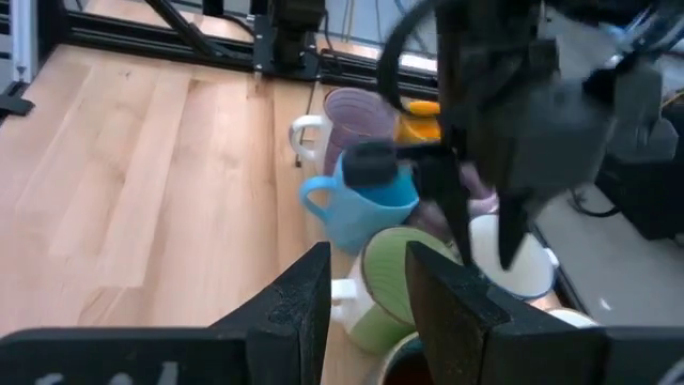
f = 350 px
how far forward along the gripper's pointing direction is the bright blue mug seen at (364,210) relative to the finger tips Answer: Measured along the approach axis, the fingertips are short of the bright blue mug seen at (364,210) by 8.0 inches.
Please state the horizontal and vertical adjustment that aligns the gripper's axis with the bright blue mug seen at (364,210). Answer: The sideways and vertical offset from the gripper's axis to the bright blue mug seen at (364,210) is 0.5 inches right and 2.8 inches down.
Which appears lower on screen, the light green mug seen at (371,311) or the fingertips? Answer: The light green mug seen at (371,311) is lower in the photo.
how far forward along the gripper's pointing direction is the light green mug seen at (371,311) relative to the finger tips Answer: Measured along the approach axis, the fingertips are short of the light green mug seen at (371,311) by 4.8 inches.
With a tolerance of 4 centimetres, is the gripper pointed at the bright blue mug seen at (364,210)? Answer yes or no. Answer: No
